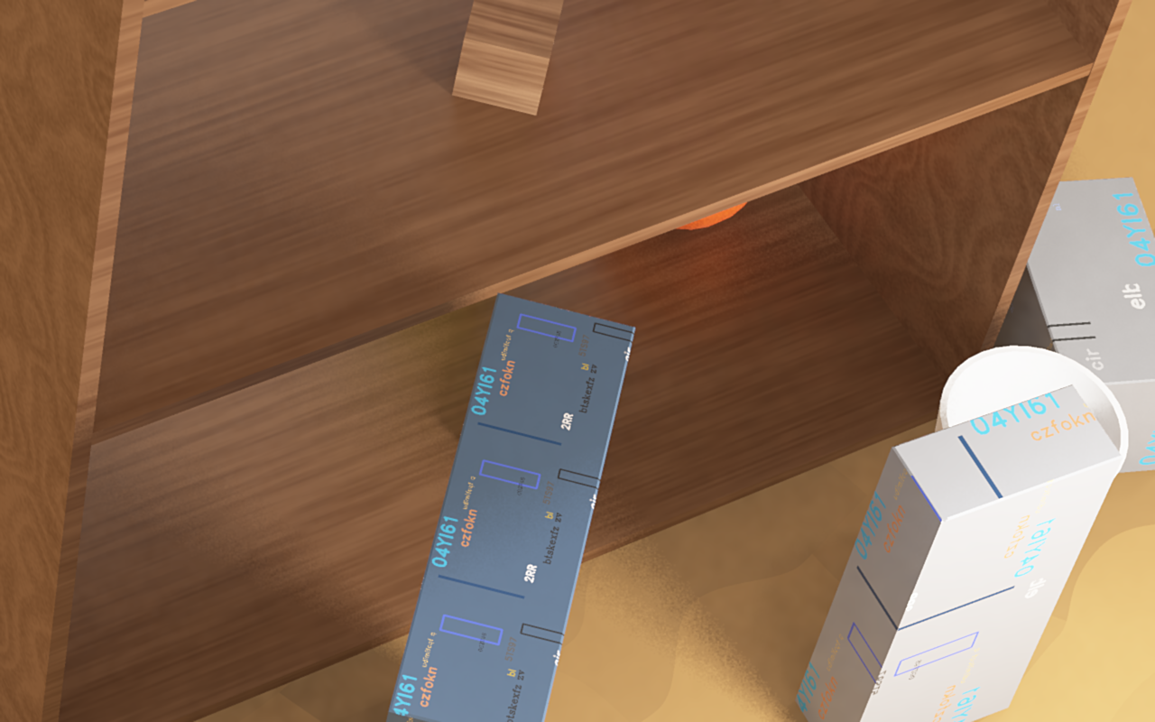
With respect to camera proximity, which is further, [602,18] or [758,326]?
[758,326]

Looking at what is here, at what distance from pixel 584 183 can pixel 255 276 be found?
0.471 ft

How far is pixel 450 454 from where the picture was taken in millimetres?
1855

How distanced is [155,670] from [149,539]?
68mm

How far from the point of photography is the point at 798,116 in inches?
66.39

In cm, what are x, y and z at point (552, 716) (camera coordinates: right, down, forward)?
(-1.1, 15.4, 178.9)

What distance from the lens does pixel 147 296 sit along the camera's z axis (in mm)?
1576

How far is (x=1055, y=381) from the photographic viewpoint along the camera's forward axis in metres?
1.824

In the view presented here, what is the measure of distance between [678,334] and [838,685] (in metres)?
0.221

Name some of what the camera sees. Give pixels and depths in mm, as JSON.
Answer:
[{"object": "box", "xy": [960, 565], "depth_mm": 1686}]

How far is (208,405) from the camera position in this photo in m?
1.849

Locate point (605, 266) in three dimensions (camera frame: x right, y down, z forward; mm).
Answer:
(13, -44, 1935)

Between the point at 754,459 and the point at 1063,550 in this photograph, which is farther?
the point at 754,459

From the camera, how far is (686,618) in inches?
72.12

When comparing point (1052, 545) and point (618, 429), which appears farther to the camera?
point (618, 429)

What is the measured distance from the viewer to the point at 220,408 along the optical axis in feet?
6.068

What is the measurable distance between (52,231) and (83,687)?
335mm

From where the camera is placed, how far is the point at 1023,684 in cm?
184.0
